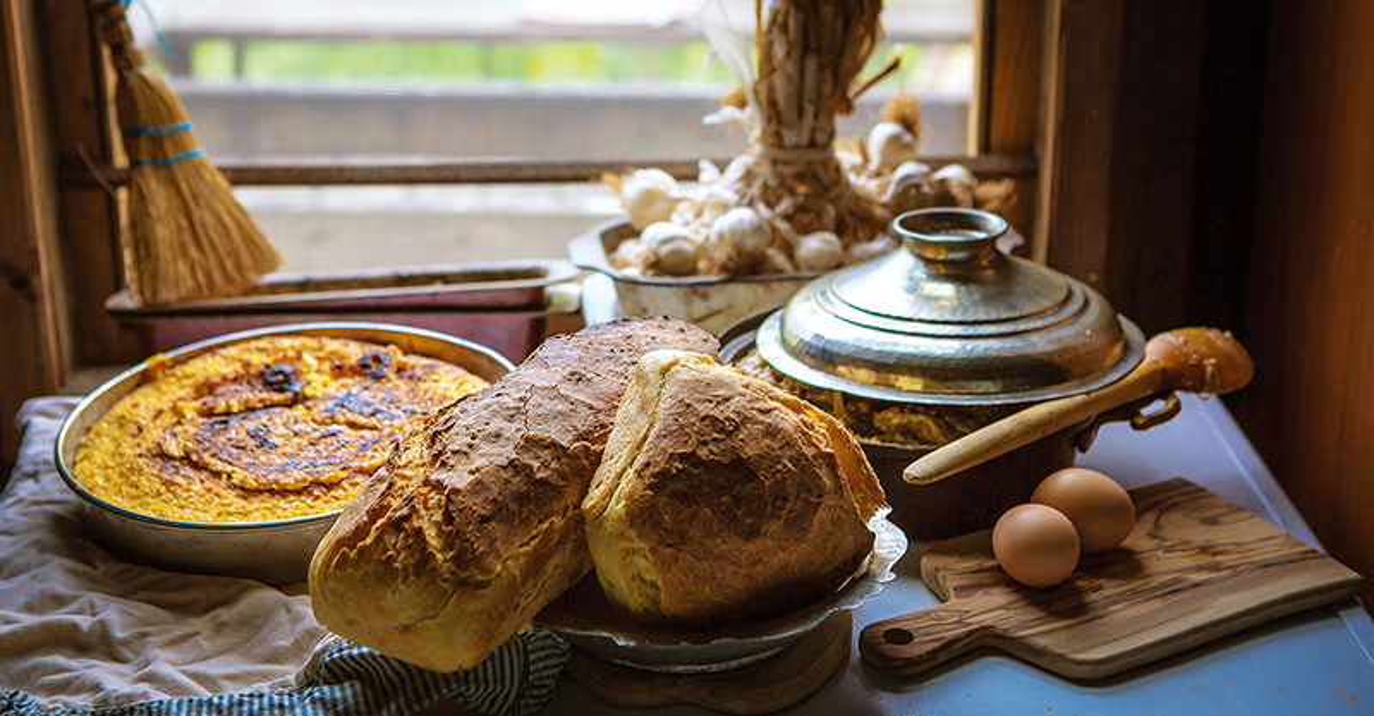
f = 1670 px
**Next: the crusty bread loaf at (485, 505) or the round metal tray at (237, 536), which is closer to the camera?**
crusty bread loaf

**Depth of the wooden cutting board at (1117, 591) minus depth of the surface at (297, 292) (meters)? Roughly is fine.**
-0.43

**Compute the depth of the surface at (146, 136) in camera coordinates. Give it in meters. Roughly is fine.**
1.31

